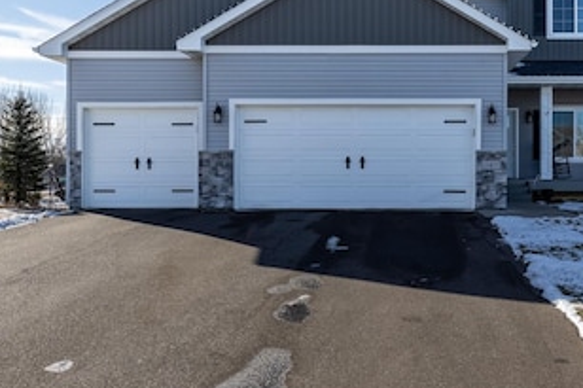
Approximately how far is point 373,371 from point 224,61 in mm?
9974

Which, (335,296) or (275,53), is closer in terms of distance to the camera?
(335,296)

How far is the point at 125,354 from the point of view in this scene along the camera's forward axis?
5.49 m

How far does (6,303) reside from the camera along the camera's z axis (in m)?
7.12

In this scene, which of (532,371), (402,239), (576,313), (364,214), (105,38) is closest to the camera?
(532,371)

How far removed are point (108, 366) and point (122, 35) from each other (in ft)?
36.9

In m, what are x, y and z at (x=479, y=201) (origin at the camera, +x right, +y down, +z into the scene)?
(3.65, 0.15, 13.25)

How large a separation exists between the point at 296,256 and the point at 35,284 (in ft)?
9.61

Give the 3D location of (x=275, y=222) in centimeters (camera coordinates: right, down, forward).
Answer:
(-23, 46, 1180)

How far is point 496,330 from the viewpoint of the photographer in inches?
230

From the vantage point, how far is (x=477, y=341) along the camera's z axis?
554cm

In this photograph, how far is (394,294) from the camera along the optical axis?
7.11m

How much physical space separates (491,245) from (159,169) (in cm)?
785

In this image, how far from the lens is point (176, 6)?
15.5 meters

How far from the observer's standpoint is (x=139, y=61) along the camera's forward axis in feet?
49.8

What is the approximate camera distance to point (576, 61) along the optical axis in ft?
59.8

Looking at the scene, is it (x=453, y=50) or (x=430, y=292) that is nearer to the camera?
(x=430, y=292)

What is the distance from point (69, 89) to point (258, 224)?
19.5ft

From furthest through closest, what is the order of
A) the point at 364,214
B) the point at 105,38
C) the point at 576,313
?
the point at 105,38 > the point at 364,214 > the point at 576,313

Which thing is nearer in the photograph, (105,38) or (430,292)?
(430,292)

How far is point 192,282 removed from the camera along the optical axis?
25.5 feet

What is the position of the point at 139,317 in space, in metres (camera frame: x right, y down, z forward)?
(-1.31, 1.08, 6.52)

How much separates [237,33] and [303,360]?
9.80m
